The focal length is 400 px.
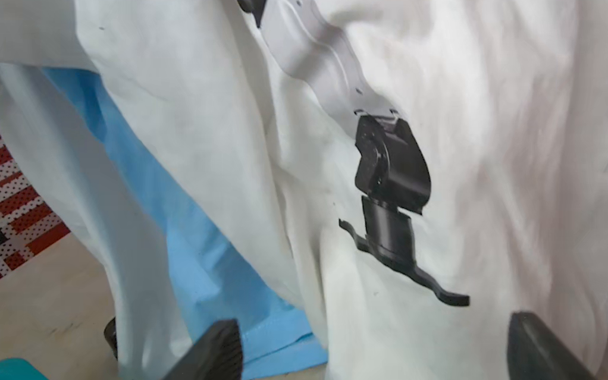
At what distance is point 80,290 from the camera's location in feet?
1.985

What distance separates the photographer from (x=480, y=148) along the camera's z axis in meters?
0.159

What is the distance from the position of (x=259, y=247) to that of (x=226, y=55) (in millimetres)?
124

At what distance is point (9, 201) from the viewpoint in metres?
0.702

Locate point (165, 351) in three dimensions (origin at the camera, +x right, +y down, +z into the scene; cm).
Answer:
(-13.2, 14.5, 45.8)

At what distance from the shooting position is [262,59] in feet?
0.726

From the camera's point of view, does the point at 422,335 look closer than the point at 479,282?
No

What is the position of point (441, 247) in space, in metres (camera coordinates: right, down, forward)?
(0.064, 0.024, 0.180)

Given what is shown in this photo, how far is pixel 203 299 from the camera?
1.223ft

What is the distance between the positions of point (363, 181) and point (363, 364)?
0.118 meters

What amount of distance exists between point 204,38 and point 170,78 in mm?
30

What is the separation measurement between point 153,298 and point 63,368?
0.499 feet

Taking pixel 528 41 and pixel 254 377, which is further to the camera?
pixel 254 377

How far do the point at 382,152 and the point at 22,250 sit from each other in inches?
28.66

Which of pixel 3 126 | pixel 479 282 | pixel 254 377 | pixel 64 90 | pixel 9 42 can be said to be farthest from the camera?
pixel 254 377

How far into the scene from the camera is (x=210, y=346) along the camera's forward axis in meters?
0.093

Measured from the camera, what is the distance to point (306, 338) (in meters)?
0.385

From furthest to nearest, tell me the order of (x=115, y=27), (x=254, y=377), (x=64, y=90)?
(x=254, y=377) → (x=64, y=90) → (x=115, y=27)

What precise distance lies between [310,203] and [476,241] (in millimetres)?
119

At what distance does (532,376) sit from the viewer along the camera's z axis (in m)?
0.082

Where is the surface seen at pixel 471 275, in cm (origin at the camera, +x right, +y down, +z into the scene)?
(7.8, 3.6, 18.0)

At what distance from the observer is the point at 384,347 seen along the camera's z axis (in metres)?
0.252

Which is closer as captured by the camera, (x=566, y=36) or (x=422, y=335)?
(x=566, y=36)
